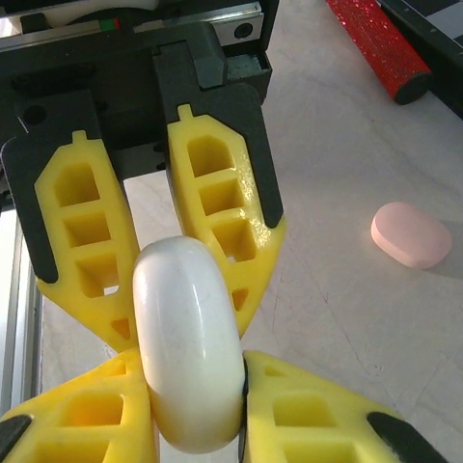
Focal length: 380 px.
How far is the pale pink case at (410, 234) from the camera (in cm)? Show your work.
Physical span ≈ 4.4 cm
Edge pixels: (395, 260), (424, 212)
Span in pixels = √((424 - 395)² + (260 - 212)²) = 56 px
Depth = focal length · physical span / span in pixels = 380 · 4.4 / 56 = 29.9 cm
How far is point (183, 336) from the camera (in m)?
0.07
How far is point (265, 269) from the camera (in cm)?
10.1
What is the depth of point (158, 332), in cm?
7.2
